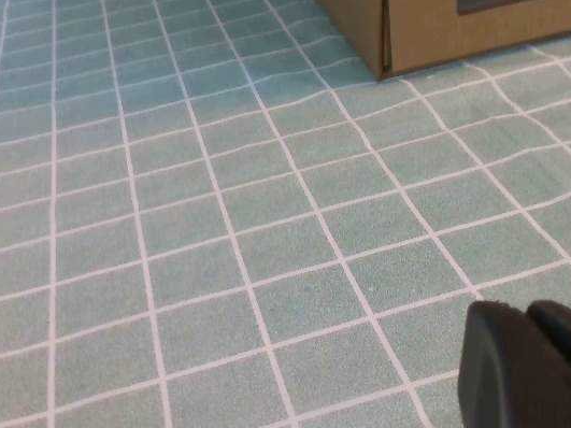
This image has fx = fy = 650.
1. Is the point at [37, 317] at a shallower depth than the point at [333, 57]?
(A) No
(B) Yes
(B) Yes
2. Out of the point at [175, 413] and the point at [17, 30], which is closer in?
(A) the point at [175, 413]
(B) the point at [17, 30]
(A) the point at [175, 413]
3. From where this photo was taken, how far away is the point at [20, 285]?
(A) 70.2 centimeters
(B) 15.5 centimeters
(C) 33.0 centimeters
(C) 33.0 centimeters
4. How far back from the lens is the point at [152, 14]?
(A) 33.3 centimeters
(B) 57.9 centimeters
(B) 57.9 centimeters
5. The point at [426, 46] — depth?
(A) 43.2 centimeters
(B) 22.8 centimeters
(A) 43.2 centimeters
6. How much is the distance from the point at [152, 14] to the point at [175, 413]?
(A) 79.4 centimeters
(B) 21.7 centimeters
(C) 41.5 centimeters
(C) 41.5 centimeters
